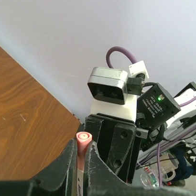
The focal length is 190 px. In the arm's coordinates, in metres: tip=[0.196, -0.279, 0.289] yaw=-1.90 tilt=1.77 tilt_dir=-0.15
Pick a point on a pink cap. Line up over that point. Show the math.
Pink cap: at (83, 144)
Going straight down, the gripper lands at: (82, 145)
Error right in the image ≈ -0.006 m
Error up in the image ≈ -0.010 m
Image right, in the arm's axes = (cos(yaw), sin(yaw)) = (cos(-1.90), sin(-1.90)) = (-0.323, -0.946)
Image up, in the arm's axes = (-sin(yaw), cos(yaw)) = (0.946, -0.323)
Move = error right × image right + error up × image up = -0.006 × (-0.323, -0.946) + (-0.010) × (0.946, -0.323) = (-0.008, 0.009) m
Goal = tip + move = (0.196, -0.279) + (-0.008, 0.009) = (0.188, -0.270) m
Length of the move = √((-0.008)² + 0.009²) = 0.012 m
Already lined up (within 0.02 m)? 0.012 < 0.02, so yes
